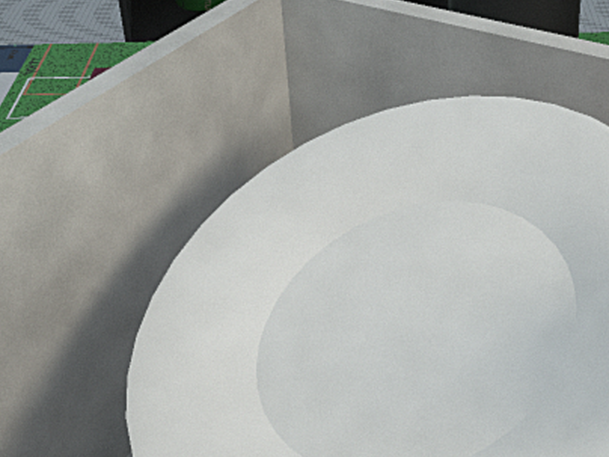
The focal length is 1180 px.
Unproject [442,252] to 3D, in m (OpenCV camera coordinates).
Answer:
(0.050, 0.009, 0.426)

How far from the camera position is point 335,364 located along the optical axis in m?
0.412

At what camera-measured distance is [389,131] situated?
0.465m

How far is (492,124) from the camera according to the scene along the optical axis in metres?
0.446

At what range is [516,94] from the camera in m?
0.486

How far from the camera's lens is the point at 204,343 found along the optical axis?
43.3cm

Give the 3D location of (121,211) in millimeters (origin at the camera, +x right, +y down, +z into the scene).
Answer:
(-72, -7, 481)

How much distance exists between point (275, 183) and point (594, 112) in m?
0.131

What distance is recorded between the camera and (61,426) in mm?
486

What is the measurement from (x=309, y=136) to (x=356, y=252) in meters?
0.135

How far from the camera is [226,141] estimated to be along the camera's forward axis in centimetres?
52.8

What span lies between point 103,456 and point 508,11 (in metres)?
0.344

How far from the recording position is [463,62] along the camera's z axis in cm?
49.3
